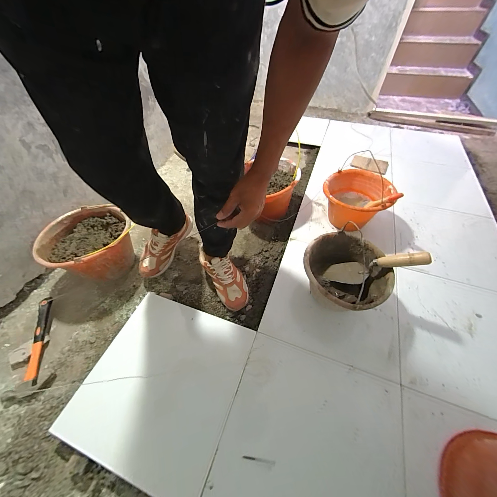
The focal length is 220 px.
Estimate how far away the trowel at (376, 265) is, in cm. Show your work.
Opposite edges: (322, 278), (431, 260)
Actual span ≈ 33.1 cm
Span in the image = sqrt((431 - 322)^2 + (278 - 260)^2) = 110 px
Distance = focal length * actual span / span in the image = 220 * 33.1 / 110 = 66.2 cm
